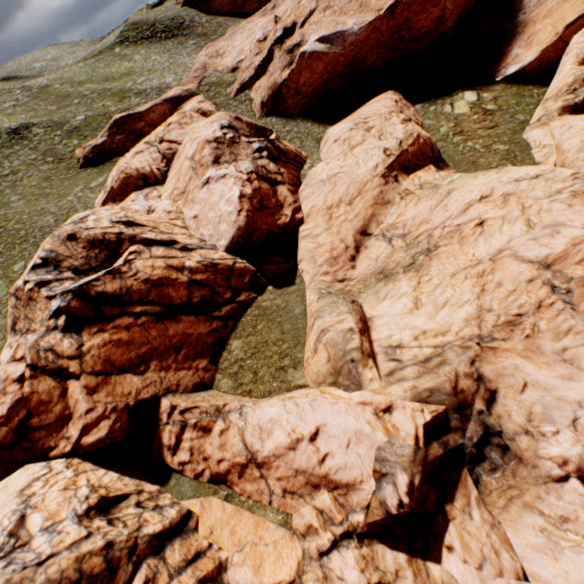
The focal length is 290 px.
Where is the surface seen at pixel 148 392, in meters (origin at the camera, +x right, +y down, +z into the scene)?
(-7.48, 5.25, 15.20)

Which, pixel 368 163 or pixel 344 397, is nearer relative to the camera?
pixel 344 397

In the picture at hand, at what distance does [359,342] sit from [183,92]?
42432 mm

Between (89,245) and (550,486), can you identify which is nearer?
(550,486)

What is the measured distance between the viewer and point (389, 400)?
13.2 m

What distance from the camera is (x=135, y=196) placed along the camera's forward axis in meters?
27.1

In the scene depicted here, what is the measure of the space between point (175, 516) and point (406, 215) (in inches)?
835

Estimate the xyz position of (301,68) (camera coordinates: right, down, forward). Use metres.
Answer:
(1.04, -24.12, 31.56)

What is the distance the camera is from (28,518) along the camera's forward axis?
35.3 feet

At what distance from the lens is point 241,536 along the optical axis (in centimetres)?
1268

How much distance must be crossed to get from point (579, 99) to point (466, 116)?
27.3 ft

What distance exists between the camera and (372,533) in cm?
1180

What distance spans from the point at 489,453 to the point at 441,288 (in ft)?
25.7

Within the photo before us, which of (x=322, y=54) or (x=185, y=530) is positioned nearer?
(x=185, y=530)

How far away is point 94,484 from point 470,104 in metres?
42.6

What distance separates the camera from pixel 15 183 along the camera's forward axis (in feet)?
109

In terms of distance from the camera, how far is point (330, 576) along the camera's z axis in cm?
1139

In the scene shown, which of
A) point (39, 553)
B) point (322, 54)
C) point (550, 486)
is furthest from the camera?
point (322, 54)

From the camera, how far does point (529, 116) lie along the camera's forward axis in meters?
27.6

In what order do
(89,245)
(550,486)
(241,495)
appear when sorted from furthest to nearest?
(89,245) → (241,495) → (550,486)

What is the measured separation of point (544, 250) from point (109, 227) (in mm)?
23710

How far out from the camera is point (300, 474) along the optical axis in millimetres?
13234

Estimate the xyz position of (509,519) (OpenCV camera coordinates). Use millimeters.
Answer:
(8554, 8948, 11477)
